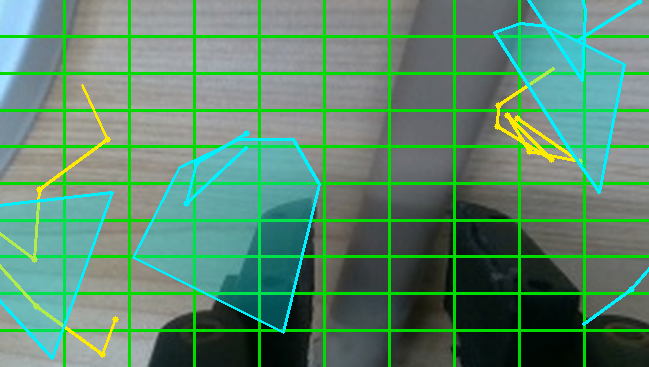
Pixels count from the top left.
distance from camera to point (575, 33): 12.5 cm
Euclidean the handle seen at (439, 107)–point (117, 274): 9.1 cm
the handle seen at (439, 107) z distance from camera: 9.4 cm
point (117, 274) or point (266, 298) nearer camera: point (266, 298)
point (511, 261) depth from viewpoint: 7.6 cm
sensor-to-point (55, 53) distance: 14.6 cm
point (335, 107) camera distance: 13.3 cm
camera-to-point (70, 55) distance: 14.9 cm
